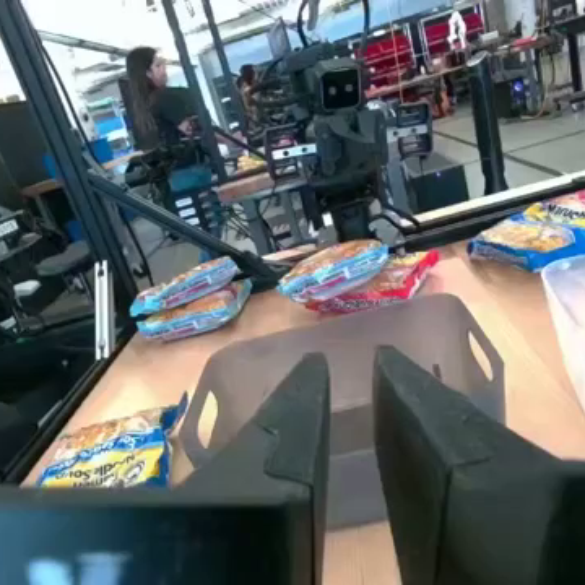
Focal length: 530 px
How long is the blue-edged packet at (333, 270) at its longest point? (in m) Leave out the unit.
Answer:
0.126
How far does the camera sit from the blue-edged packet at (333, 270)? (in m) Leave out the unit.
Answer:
0.580
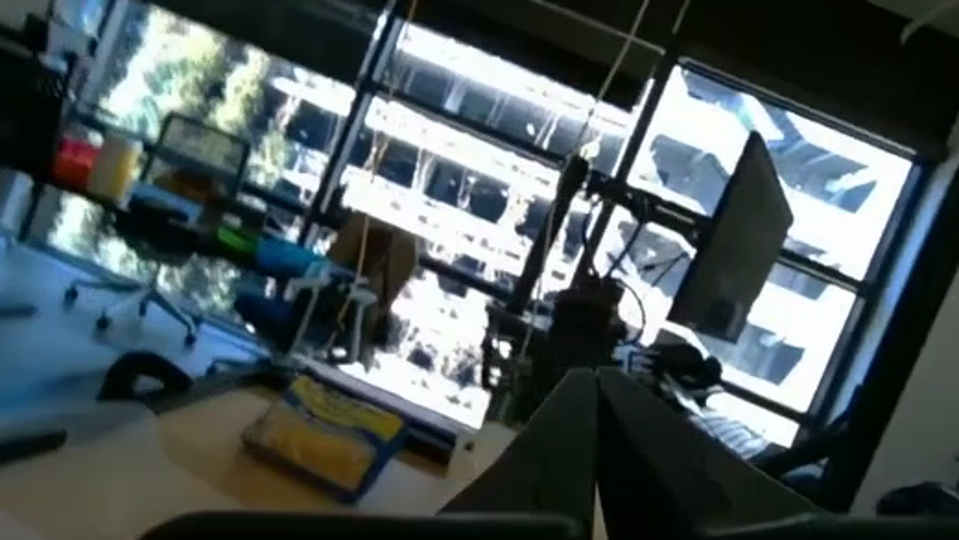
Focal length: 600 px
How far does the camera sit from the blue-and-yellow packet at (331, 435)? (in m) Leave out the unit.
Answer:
0.601
